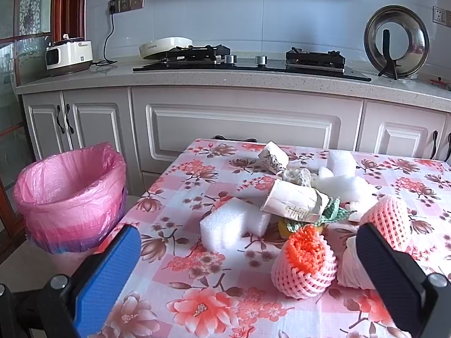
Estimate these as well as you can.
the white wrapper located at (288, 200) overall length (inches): 3
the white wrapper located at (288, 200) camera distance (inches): 14
